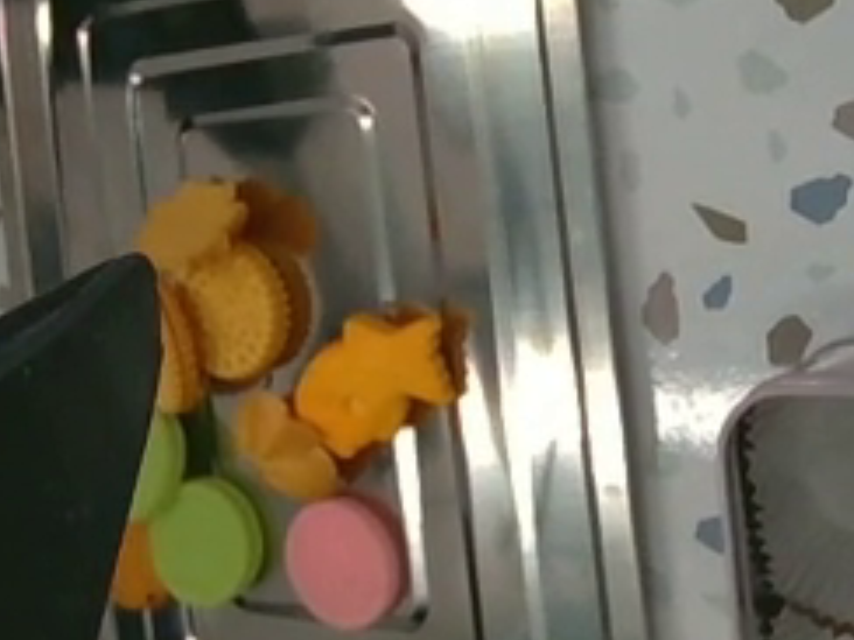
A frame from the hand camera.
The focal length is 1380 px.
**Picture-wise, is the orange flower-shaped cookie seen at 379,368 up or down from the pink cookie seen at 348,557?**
up

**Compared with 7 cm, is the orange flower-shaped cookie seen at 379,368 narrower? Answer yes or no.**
yes

